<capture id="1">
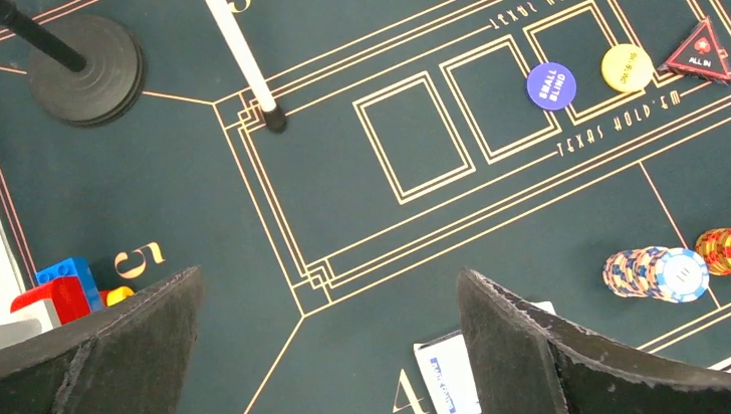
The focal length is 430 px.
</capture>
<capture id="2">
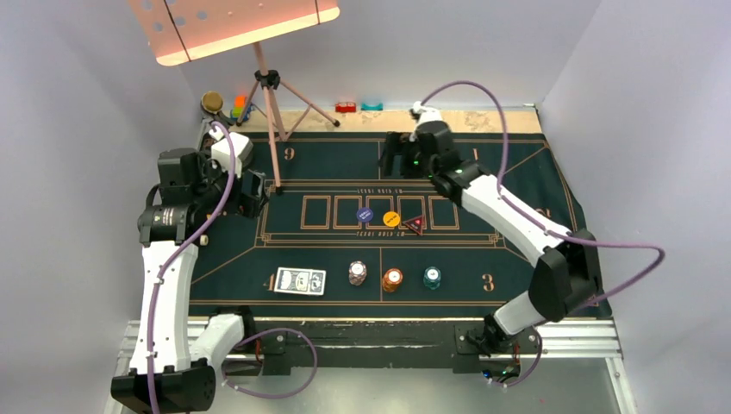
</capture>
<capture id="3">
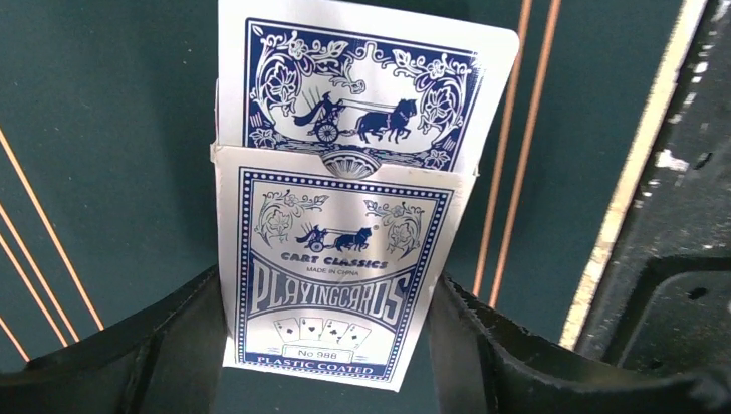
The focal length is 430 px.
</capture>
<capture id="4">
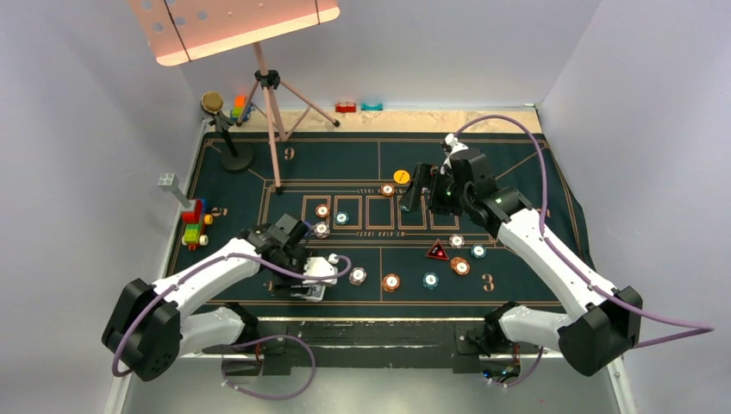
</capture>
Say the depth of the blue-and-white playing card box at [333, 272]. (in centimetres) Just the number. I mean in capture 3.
12.6
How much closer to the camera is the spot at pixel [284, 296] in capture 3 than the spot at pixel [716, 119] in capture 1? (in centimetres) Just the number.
28.8
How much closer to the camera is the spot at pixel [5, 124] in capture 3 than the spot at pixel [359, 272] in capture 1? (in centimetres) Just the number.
27.1
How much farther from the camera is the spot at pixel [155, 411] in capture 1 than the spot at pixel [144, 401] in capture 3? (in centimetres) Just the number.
3.1
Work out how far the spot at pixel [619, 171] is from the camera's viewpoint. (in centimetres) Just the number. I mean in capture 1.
41.0
